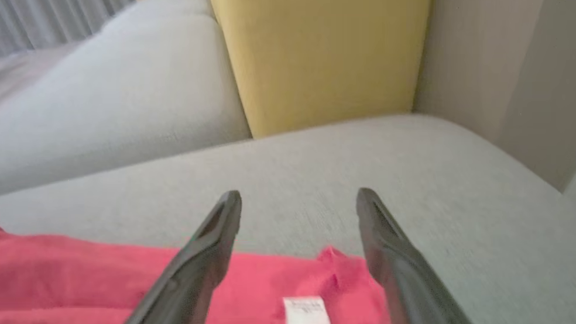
Question: Point (142,58) further away than point (338,281)?
1. Yes 2. No
Answer: 1

Question: From the camera, how far is the white label @ (305,314)?
1. 17 centimetres 2. 10 centimetres
Answer: 1

Question: How far is point (260,307) from the white label @ (305,314)?
Answer: 3 centimetres

Question: How far off is point (398,52) from point (142,58)?
1. 115 centimetres 2. 36 centimetres 3. 64 centimetres
Answer: 3

Question: camera to point (564,167) distance pls
1. 48 centimetres 2. 198 centimetres 3. 77 centimetres 4. 124 centimetres
Answer: 1

